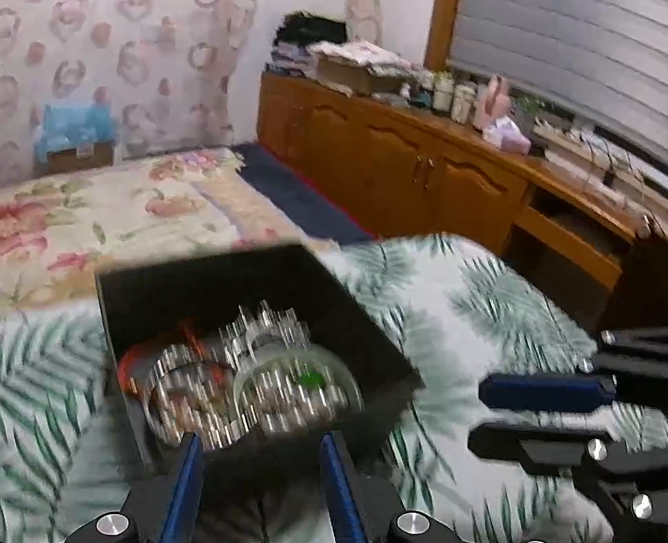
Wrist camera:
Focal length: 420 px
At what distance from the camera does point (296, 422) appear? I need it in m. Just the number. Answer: 0.200
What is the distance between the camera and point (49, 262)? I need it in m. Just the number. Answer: 0.726
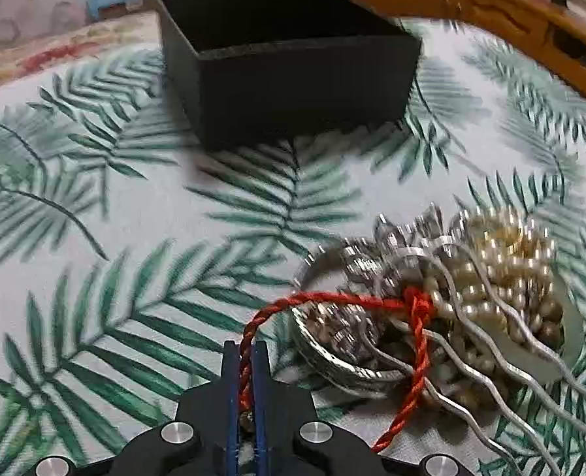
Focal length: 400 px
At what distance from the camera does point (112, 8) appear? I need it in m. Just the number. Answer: 1.476
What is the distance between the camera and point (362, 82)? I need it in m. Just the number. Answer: 0.202
